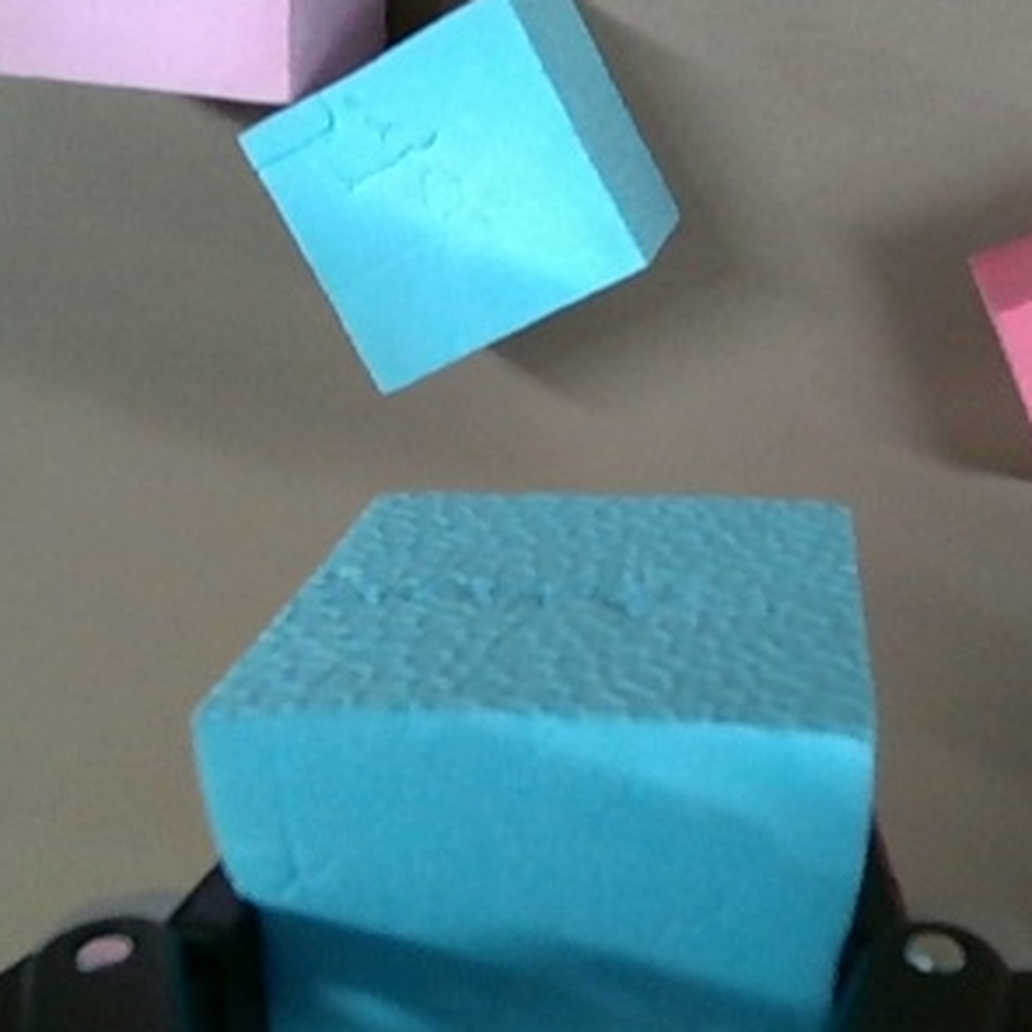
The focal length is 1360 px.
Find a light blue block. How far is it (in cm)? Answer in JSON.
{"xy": [467, 187], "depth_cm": 25.9}
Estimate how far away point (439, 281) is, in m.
0.265
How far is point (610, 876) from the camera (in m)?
0.117
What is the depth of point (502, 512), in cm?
15.7
